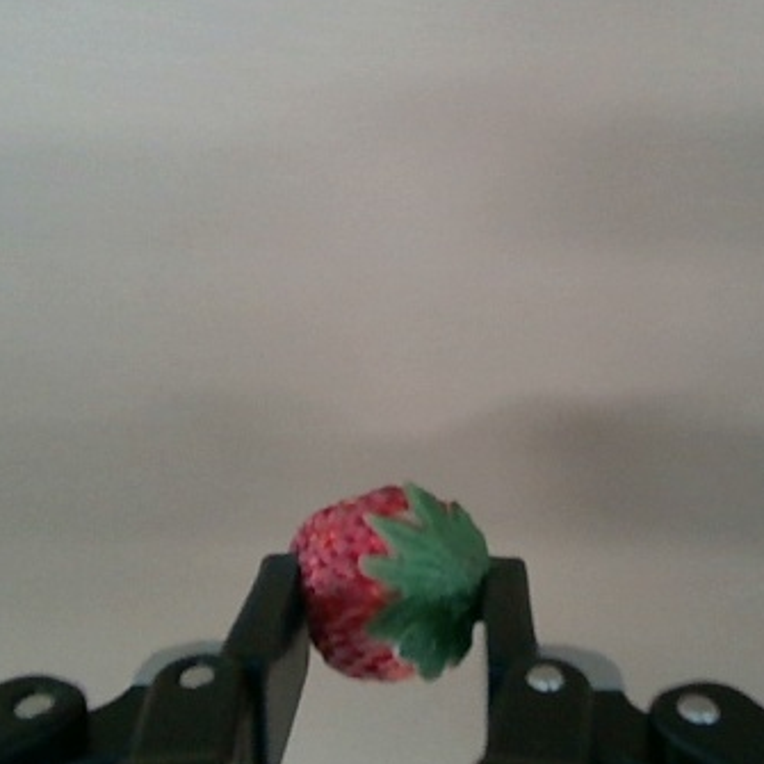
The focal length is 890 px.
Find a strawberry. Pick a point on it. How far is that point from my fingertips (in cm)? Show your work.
Where the fingertips would meet: at (399, 609), depth ≈ 16.4 cm
Strawberry: at (393, 557), depth ≈ 14.4 cm
Forward = object depth - fingertip depth = 14.4 - 16.4 = -2.0 cm
Right of the fingertips ≈ 0.0 cm
Down from the fingertips ≈ -1.6 cm
Distance = √(forward² + right² + down²) = √((-2.0)² + 0.0² + (-1.6)²) = 2.6 cm
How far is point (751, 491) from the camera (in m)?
0.23
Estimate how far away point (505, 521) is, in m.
0.25
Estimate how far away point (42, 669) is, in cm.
27.9
